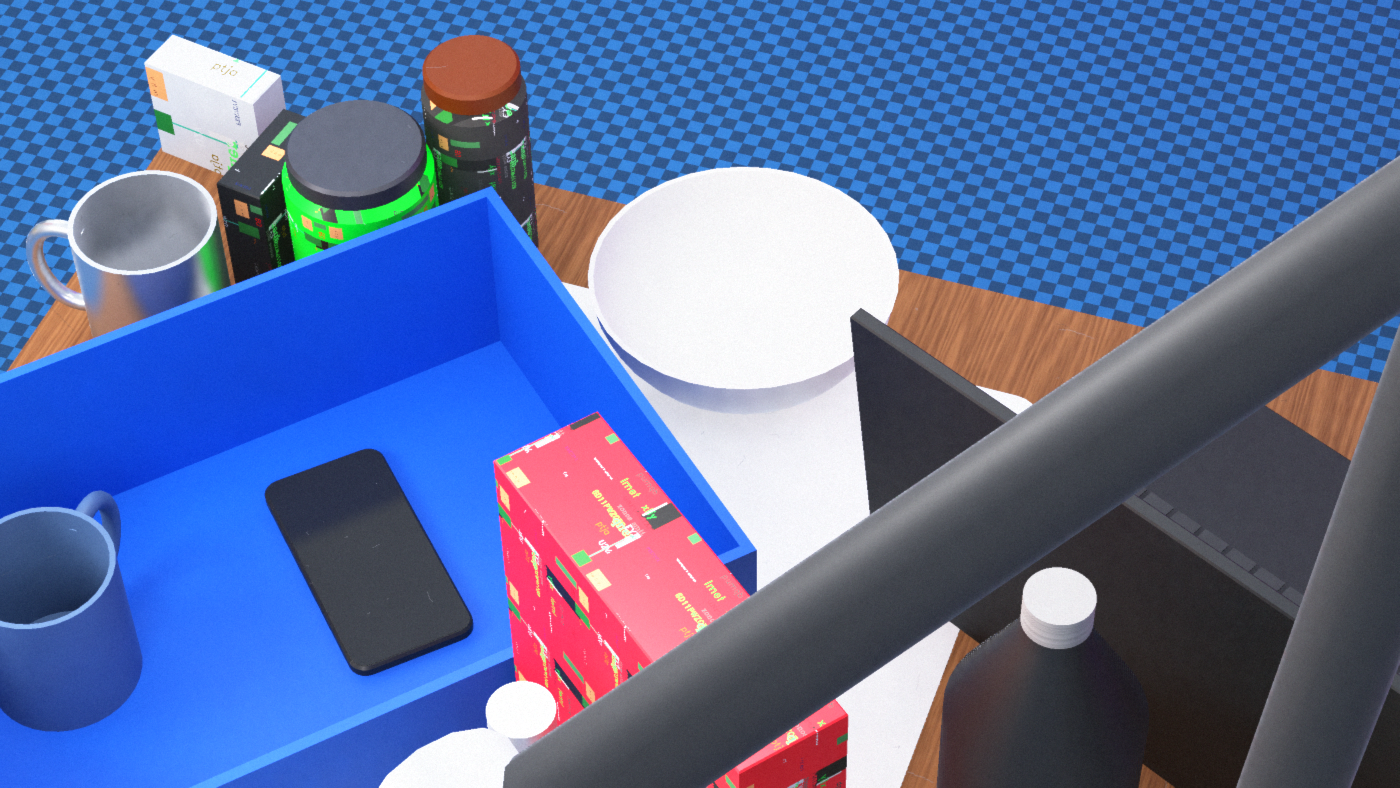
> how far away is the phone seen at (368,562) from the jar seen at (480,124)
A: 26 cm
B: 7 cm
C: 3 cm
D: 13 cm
A
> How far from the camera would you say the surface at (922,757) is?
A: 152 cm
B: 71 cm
A
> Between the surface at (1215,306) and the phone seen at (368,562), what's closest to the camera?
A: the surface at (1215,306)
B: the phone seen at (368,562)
A
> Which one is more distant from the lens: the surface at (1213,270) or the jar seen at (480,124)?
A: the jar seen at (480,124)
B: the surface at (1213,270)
B
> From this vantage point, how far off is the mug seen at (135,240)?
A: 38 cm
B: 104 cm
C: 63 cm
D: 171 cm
D
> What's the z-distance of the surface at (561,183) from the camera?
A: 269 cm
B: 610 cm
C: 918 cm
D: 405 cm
A
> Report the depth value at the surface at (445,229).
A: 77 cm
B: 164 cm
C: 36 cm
B
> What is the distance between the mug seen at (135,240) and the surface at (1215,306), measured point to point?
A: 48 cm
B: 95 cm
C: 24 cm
B
